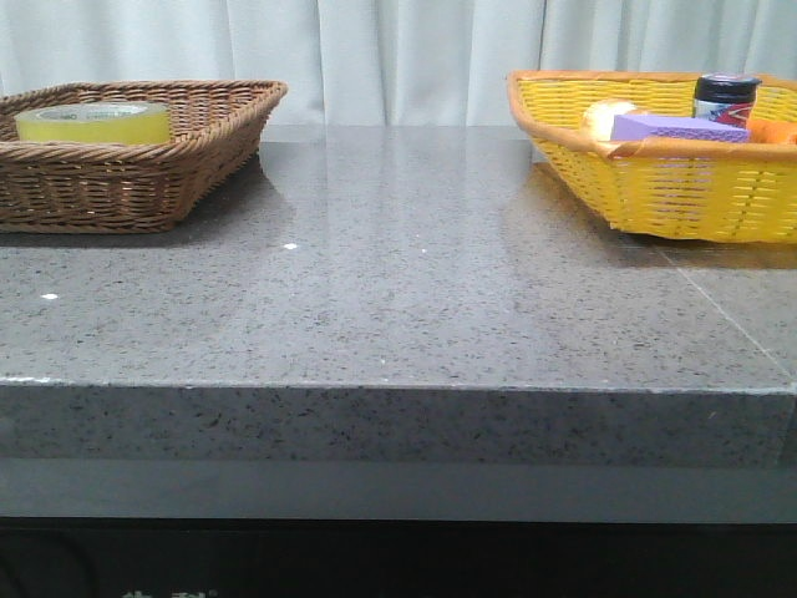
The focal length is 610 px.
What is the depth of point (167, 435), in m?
0.262
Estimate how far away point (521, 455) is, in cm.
26.2
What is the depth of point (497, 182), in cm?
86.6
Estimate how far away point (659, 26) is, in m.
0.780
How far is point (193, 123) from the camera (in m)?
0.669
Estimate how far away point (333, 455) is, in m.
0.264
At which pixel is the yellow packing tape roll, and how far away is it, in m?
(89, 122), 0.527 m
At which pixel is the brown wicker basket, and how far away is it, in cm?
(46, 187), 38.1 cm
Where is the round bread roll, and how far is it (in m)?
(598, 120), 0.587 m
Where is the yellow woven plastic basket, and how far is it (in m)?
(707, 191), 0.341 m
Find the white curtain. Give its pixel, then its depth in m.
(338, 62), 0.798 m
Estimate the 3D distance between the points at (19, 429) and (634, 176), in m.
0.327
